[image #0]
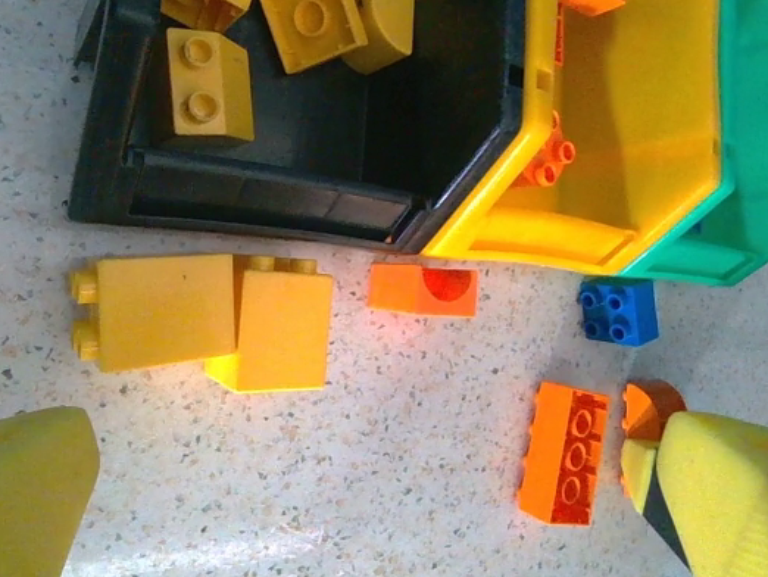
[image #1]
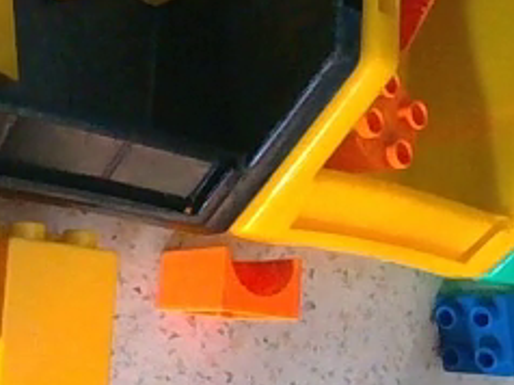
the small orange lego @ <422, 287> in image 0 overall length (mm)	45
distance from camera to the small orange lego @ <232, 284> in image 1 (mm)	244
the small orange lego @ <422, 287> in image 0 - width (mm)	18
